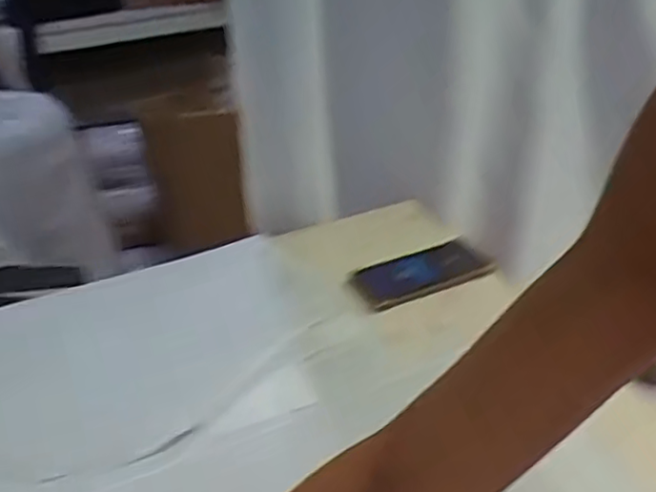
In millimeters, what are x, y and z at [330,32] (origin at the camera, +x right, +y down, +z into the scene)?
(3, -297, 903)

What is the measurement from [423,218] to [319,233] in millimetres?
180

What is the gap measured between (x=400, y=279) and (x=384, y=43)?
1.367ft

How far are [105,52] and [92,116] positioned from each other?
8.38 inches

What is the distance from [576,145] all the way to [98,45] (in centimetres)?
135.0

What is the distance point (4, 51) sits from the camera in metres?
1.51

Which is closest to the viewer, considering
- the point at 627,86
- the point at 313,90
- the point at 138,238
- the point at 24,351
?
the point at 24,351

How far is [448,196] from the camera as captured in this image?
1008 mm

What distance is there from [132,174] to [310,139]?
4.520ft

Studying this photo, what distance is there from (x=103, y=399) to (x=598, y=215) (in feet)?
1.94

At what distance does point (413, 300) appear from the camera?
0.76m

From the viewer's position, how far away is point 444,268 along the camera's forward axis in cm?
79.0

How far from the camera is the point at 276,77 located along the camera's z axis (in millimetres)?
852

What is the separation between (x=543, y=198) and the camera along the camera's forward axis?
3.575 feet

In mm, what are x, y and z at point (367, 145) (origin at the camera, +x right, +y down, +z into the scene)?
(62, -157, 1012)

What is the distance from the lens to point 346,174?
1.02 meters

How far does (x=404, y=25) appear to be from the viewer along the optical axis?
1.02m

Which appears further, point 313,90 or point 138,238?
point 138,238

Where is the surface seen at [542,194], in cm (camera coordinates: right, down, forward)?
(35.8, -8.7, 108.5)

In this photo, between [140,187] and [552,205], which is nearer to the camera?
[552,205]

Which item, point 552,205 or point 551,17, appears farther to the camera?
point 552,205

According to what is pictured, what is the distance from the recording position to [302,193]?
996 millimetres

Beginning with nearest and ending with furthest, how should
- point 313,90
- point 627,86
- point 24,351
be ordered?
point 24,351 < point 313,90 < point 627,86
